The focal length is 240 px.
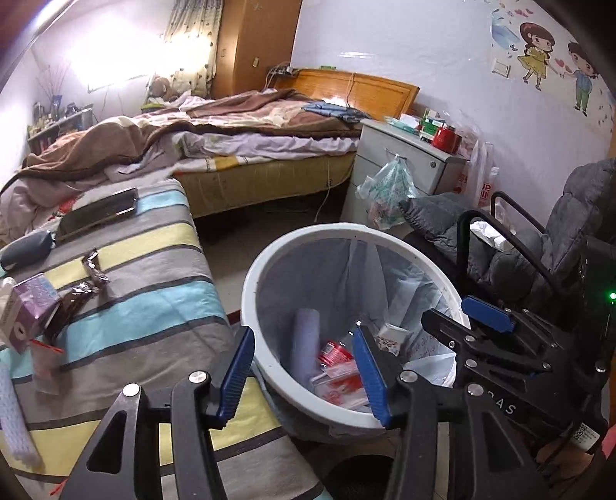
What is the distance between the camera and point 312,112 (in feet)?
3.114

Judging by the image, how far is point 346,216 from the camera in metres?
1.094

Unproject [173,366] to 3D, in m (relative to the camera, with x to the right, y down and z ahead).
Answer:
(-0.097, 0.071, 0.144)

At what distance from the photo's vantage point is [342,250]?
1.001 feet

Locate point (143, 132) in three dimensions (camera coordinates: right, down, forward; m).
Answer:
(-0.628, -0.529, 0.638)

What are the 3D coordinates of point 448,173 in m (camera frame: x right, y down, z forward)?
(0.517, -0.348, 0.690)

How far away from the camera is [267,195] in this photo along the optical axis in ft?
2.739

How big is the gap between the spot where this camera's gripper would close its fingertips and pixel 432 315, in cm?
9.4

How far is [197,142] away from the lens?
672 mm

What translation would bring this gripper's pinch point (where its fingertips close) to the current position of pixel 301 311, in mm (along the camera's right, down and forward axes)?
(-5, 19, 170)

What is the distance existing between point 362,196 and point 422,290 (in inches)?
26.83

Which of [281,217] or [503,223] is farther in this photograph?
[281,217]

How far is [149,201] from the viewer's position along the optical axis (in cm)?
28.9

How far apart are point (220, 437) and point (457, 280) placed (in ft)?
1.540

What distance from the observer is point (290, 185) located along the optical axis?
0.862 meters

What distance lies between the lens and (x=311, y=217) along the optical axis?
115.0 cm

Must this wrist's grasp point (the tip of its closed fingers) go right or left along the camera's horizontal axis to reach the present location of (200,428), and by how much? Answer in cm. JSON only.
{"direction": "left", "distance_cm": 3.0}

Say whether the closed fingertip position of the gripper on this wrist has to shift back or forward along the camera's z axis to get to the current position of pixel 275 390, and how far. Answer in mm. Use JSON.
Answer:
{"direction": "forward", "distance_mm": 24}

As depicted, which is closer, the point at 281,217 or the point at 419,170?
the point at 419,170

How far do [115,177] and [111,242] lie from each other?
1.821 ft

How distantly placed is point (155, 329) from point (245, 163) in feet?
2.298

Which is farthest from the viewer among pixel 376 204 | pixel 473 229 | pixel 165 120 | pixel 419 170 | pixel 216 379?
pixel 165 120

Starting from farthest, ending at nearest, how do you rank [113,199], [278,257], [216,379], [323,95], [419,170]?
[323,95] → [419,170] → [113,199] → [278,257] → [216,379]

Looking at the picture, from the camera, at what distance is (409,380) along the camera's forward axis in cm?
7.2

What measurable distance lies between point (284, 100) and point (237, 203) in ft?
3.111

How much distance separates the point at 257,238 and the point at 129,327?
35.93 inches

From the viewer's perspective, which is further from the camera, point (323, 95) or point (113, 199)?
point (323, 95)
